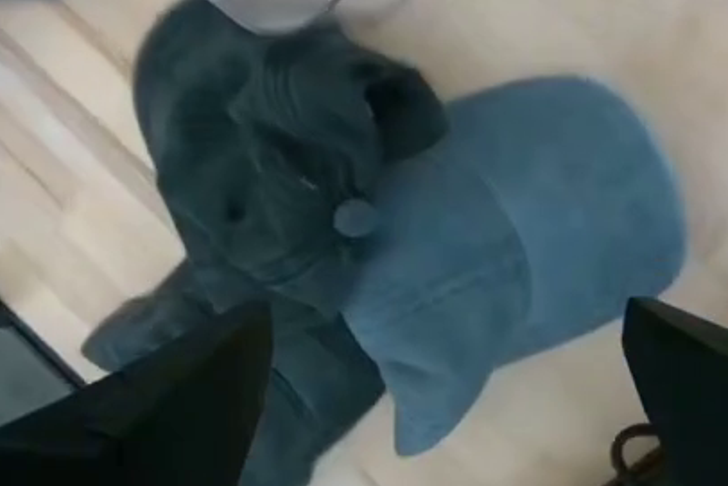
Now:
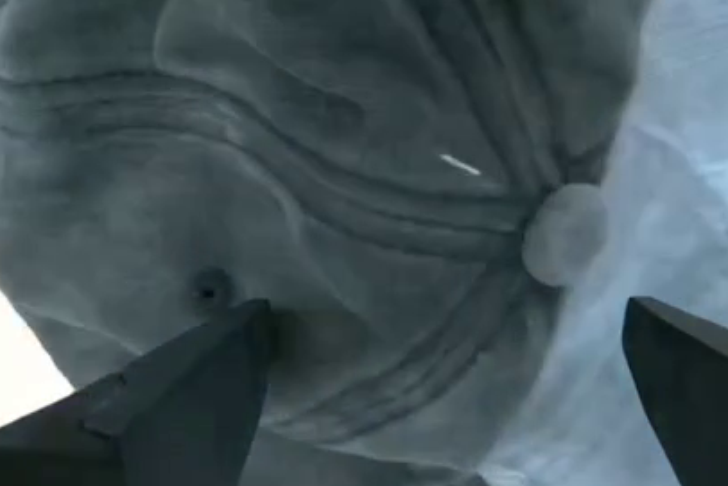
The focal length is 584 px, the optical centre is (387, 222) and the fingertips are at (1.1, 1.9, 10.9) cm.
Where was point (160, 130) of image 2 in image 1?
[228, 143]
